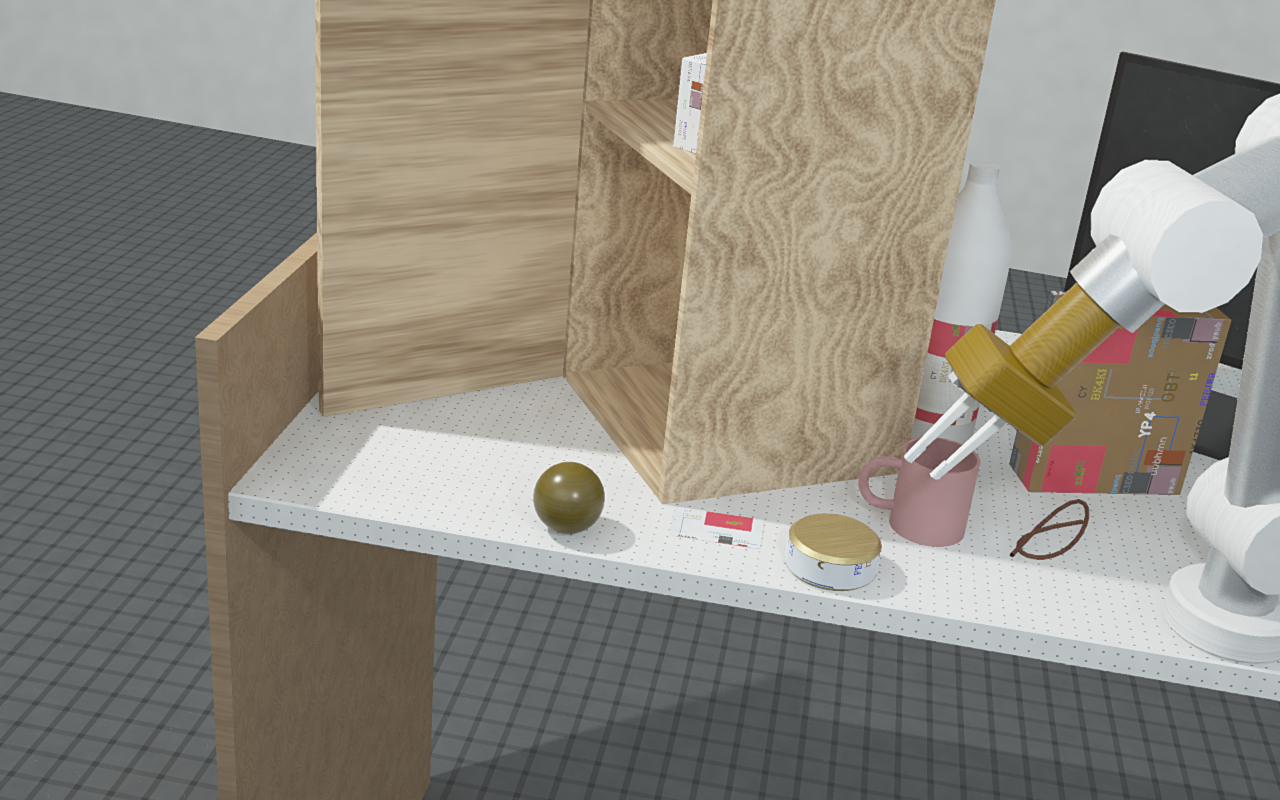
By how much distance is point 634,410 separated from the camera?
1.56 m

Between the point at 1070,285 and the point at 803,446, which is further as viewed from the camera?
the point at 1070,285

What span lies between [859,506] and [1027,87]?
3.56 meters

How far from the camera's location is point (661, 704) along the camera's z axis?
8.647ft

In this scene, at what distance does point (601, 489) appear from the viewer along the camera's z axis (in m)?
1.32

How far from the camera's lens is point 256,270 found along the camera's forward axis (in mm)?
4303

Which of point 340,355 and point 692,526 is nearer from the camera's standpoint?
point 692,526

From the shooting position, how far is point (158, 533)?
2992mm

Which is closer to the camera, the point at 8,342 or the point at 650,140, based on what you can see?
the point at 650,140

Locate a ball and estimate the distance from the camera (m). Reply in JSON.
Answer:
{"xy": [569, 497], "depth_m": 1.302}

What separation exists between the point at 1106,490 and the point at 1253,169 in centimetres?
52.2

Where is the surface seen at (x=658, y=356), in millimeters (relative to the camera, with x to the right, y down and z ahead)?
(21, -50, 1670)

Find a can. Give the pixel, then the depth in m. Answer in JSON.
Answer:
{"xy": [833, 552], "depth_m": 1.287}

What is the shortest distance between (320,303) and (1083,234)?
87.5 centimetres

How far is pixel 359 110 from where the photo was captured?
1377mm

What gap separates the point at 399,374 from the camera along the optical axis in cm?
152.6

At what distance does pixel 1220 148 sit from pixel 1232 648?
1.960 feet

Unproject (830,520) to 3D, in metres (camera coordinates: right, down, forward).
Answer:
(0.176, 0.111, 1.337)

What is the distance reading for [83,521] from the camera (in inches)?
118.39
